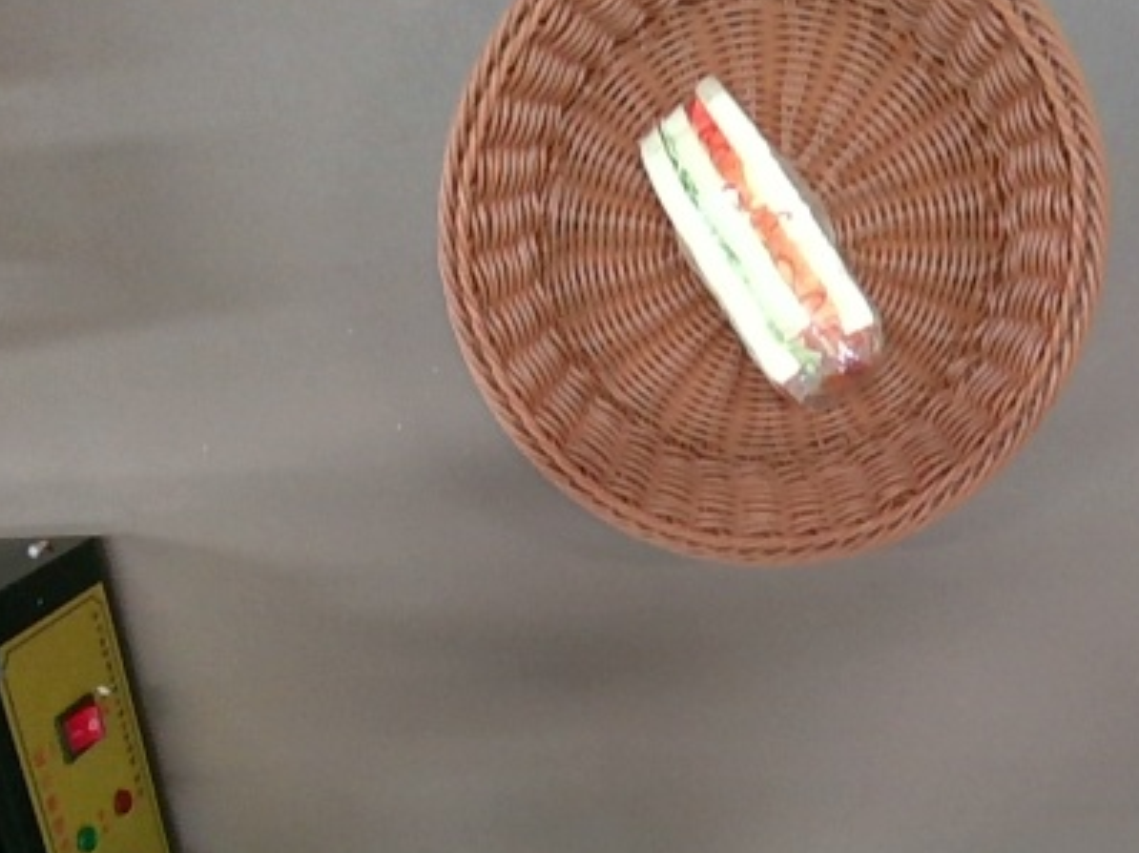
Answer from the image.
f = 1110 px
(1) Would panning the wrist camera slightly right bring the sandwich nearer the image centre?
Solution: yes
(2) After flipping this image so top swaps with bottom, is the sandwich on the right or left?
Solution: right
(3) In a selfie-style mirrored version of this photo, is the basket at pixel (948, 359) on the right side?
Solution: no
